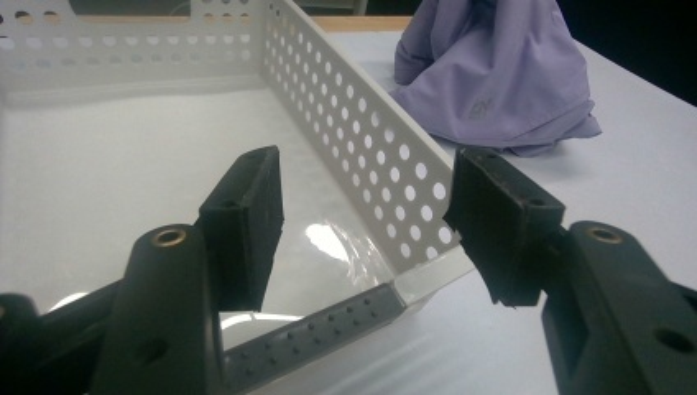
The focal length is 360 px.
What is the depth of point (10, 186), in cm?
21.0
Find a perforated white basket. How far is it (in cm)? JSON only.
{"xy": [138, 102], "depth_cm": 28.3}
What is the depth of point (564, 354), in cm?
6.7
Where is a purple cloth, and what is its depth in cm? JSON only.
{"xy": [490, 61], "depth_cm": 29.0}
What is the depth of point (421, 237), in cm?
19.0
